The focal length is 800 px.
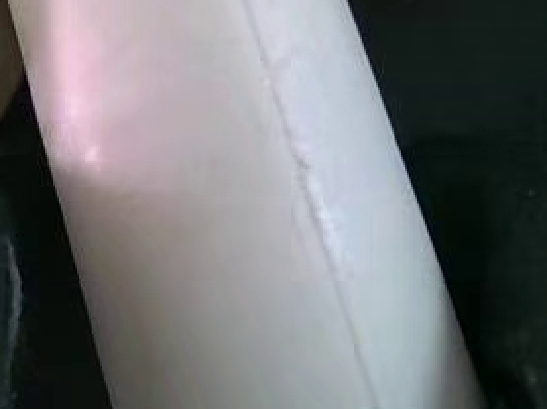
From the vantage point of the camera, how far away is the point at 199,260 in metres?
0.07

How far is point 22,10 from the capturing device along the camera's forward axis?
0.08 meters

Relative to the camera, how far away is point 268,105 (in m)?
0.07

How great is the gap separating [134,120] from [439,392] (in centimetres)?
3.6

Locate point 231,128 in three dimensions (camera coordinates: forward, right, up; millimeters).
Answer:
(71, -4, 7)

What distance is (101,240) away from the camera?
0.07m

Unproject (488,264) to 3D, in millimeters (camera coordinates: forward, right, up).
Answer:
(73, 18, -5)

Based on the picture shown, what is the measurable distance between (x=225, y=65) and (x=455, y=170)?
0.99 inches

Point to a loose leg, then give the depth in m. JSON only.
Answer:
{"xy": [207, 144], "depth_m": 0.071}

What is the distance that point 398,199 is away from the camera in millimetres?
75

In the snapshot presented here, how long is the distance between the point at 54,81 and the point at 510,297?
0.149ft

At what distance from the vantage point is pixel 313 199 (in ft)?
0.23

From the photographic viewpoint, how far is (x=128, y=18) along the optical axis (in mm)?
71

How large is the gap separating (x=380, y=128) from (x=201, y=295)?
0.02 metres

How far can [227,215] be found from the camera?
0.07 m
